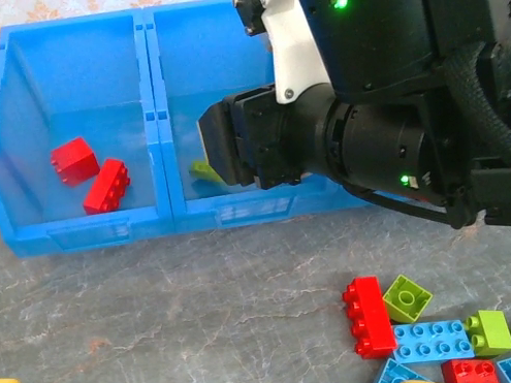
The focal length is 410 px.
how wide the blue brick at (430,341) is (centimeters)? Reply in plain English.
I'd say 3.2 centimeters.
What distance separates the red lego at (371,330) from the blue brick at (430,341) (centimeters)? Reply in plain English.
That's roughly 5.4 centimeters.
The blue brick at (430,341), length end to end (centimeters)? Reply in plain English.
I'd put the blue brick at (430,341) at 5.5 centimeters.
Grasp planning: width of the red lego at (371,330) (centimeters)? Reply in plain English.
Around 2.9 centimeters, I'd say.
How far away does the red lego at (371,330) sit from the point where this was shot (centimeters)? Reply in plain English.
It's 32.6 centimeters away.
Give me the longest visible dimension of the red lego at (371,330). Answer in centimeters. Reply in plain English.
It comes to about 6.7 centimeters.
